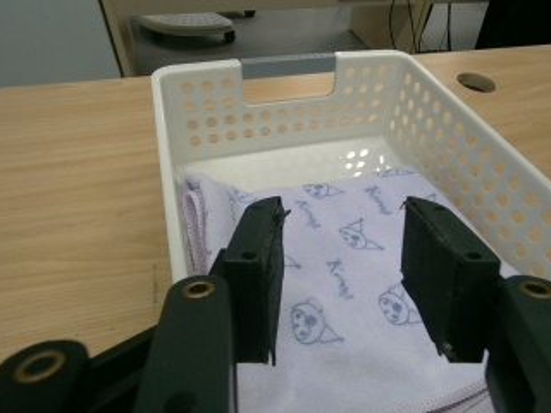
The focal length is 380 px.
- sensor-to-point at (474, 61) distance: 19.7 inches.
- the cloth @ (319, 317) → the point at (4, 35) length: 51.8 inches.
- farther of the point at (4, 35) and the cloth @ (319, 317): The point at (4, 35).
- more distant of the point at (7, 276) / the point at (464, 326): The point at (7, 276).
